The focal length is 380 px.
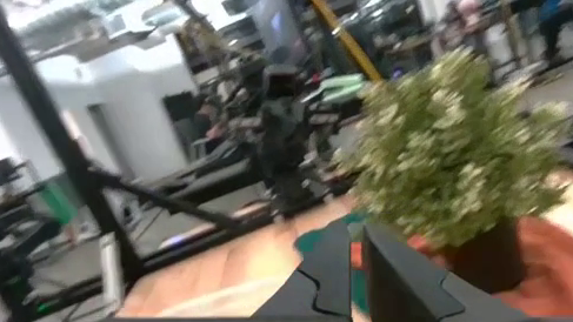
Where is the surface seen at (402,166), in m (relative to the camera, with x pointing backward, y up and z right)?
(-0.285, -0.004, 0.089)

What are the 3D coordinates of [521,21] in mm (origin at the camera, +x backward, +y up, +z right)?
(-4137, 1559, 2633)

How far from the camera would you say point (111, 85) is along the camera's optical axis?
15.326 ft

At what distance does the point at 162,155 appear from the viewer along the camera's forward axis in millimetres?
4851

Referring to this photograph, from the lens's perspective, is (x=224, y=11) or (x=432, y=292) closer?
(x=432, y=292)

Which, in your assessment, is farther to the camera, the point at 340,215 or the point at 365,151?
the point at 340,215

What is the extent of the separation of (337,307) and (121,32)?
5.088 meters

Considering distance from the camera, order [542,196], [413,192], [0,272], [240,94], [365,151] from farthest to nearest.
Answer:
[0,272], [240,94], [365,151], [413,192], [542,196]

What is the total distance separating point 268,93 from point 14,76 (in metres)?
0.431

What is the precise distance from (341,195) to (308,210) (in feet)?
0.239

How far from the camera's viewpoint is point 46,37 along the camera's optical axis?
14.286 ft

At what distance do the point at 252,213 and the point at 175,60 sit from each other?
427.8cm

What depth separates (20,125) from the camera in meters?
3.956

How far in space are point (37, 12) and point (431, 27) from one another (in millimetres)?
4337

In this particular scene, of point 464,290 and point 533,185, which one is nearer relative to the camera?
point 464,290

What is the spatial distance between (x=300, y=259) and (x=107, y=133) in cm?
472.9

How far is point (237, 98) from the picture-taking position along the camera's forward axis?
639 mm

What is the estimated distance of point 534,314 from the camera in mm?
291

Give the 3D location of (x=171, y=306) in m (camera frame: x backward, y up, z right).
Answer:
(-0.595, -0.226, -0.178)

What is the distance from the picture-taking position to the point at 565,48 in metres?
4.116

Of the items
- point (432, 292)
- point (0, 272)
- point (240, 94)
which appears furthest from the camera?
point (0, 272)

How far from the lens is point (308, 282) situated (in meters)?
0.069

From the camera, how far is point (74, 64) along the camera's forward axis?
15.031ft
